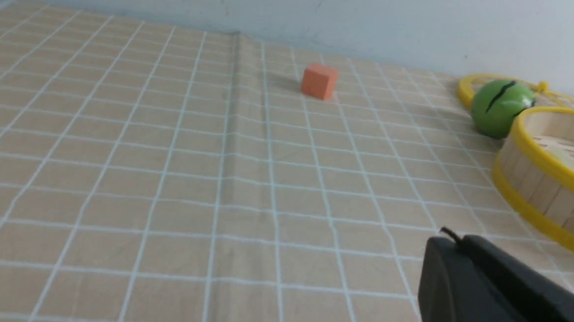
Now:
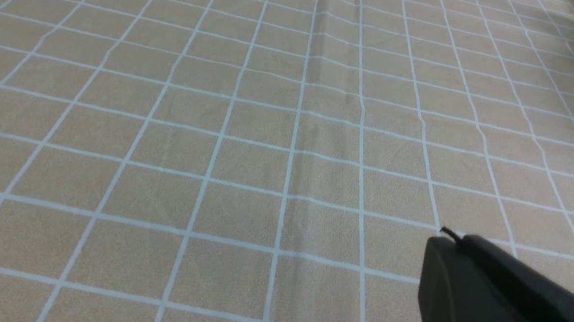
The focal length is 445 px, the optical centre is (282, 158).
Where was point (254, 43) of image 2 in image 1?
[166, 171]
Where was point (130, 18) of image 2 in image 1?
[38, 161]
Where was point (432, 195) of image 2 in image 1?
[349, 305]
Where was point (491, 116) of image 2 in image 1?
[396, 215]
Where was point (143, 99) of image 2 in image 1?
[49, 247]
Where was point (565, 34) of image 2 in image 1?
[452, 127]
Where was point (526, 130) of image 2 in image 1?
[428, 224]
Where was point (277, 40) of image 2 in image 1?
[189, 165]
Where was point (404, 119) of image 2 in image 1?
[316, 230]
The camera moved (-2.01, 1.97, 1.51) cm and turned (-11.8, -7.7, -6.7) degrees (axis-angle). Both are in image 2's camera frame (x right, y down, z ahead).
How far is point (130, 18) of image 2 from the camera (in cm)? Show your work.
Match in image 1: (38, 161)
Lens distortion: small
Corrected for the turn = (38, 161) rotated by (11.8, 7.7, 6.7) degrees = (112, 47)
Shift in y = 47 - 18 = 29 px
Pixels from centre = 47 - 158 = -111 px
Depth = (focal length × move down - pixels from centre × move ahead) / shift = (445 × 1.97 - (-111) × 1.51) / 29 = (876.65 - (-167.61)) / 29 = 1044.26 / 29 = 36.0 cm
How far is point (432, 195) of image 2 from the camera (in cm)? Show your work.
Match in image 1: (349, 305)
Lens distortion: small
Corrected for the turn = (349, 305) rotated by (11.8, 7.7, 6.7) degrees = (395, 221)
Shift in x = 395 - 432 = -37 px
Pixels from centre = 395 - 282 = 113 px
Depth = (focal length × move right - pixels from centre × move ahead) / shift = (445 × (-2.01) - 113 × 1.51) / (-37) = (-894.45 - 170.63) / (-37) = -1065.08 / (-37) = 28.8 cm
